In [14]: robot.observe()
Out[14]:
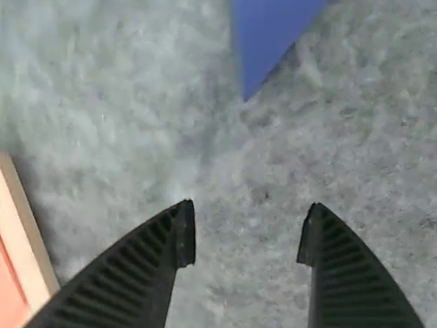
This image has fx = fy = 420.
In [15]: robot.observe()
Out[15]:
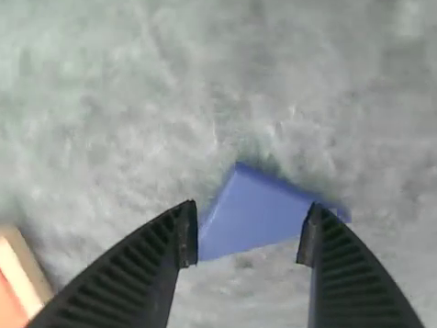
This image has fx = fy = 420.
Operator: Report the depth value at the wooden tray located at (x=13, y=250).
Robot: 0.169 metres
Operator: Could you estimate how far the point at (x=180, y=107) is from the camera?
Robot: 0.139 metres
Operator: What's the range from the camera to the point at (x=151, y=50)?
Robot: 0.129 metres
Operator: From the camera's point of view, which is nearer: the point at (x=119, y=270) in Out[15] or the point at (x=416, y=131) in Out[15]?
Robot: the point at (x=119, y=270) in Out[15]
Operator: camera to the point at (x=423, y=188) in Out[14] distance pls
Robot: 0.155 metres
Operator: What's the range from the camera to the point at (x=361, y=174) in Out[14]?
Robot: 0.154 metres
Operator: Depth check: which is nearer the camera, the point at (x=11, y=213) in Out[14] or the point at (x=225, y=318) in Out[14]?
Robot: the point at (x=11, y=213) in Out[14]
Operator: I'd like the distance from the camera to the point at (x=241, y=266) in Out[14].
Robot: 0.168 metres
